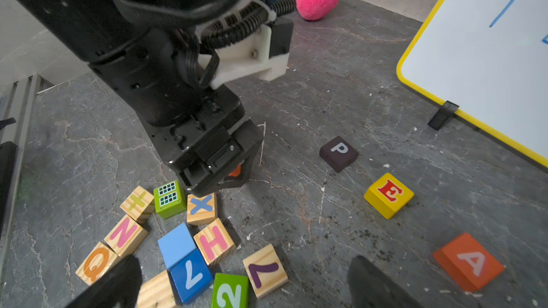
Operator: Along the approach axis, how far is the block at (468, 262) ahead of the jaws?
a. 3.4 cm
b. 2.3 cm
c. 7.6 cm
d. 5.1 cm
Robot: d
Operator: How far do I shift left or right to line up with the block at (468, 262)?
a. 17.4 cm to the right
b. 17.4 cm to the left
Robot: a
